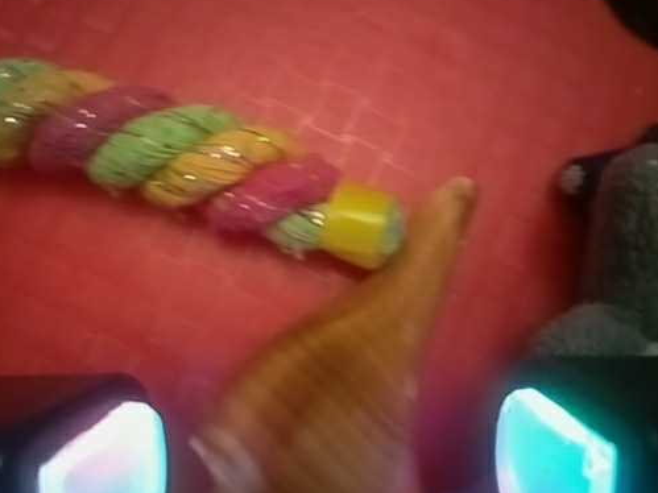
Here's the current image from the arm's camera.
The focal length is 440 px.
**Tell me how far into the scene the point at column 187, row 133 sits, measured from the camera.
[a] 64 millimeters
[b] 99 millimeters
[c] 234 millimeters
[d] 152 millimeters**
a

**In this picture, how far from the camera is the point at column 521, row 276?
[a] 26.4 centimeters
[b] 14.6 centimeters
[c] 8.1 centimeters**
c

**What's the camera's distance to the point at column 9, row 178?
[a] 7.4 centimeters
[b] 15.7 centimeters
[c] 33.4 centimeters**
a

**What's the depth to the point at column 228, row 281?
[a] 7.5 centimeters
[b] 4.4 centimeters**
a

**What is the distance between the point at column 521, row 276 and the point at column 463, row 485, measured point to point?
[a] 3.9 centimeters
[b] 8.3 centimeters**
a

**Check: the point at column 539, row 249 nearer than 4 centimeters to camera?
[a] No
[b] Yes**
a

